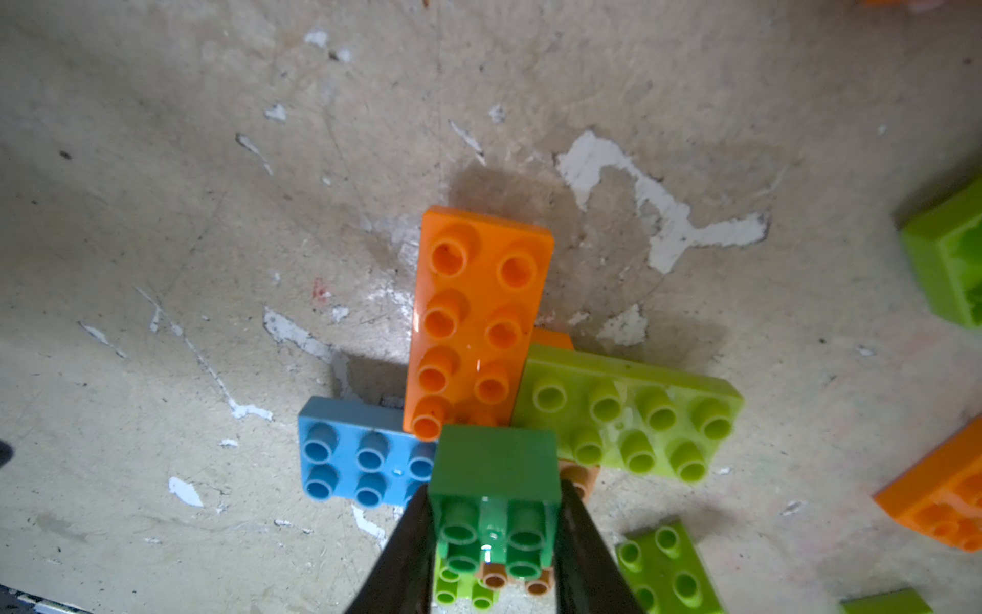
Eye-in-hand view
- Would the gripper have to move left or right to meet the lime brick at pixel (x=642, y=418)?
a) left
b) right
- b
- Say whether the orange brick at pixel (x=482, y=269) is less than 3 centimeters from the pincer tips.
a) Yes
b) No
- b
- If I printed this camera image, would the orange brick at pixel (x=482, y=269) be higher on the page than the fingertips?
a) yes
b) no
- a
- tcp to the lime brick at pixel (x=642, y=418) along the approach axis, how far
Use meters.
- 0.013 meters
